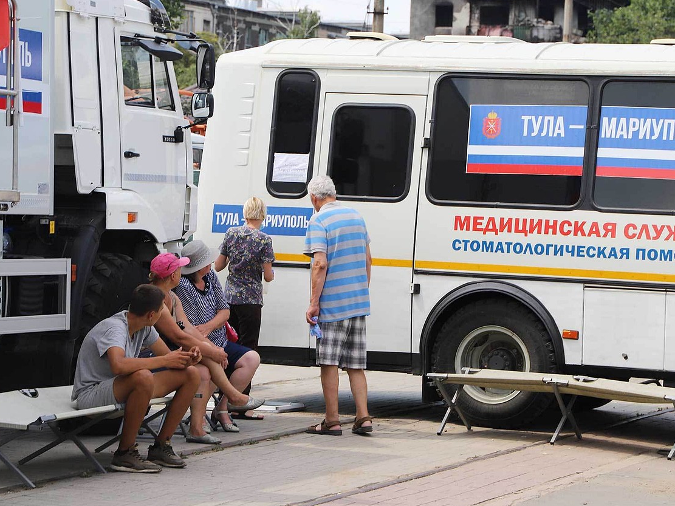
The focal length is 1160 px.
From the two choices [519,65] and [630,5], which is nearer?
[519,65]

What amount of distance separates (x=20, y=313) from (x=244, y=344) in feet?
7.57

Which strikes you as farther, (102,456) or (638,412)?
(638,412)

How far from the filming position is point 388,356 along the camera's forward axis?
953 centimetres

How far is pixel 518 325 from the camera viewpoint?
30.2ft

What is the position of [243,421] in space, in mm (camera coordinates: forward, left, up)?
(9317, 757, -1353)

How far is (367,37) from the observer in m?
10.4

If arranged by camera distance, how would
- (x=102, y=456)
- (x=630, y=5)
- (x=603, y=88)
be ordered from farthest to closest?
1. (x=630, y=5)
2. (x=603, y=88)
3. (x=102, y=456)

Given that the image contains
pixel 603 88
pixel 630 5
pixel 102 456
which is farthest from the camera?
pixel 630 5

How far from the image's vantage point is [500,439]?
887 centimetres

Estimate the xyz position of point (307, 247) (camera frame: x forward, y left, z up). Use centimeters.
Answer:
(870, 23, 4)

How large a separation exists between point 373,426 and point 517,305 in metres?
1.51

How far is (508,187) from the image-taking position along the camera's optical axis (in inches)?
364

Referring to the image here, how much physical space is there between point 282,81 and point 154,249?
2.03 meters

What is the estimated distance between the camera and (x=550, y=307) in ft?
29.7

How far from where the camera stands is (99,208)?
27.1 ft

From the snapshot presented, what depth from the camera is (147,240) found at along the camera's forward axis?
886 centimetres

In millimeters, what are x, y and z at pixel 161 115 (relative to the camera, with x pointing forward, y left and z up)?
(9042, 1377, 1077)

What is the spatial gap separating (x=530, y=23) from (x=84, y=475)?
65.8 metres

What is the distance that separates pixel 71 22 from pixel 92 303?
2005 millimetres

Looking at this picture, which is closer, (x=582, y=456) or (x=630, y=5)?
(x=582, y=456)

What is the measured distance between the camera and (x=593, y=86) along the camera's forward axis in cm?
911

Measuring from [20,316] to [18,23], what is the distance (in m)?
1.85
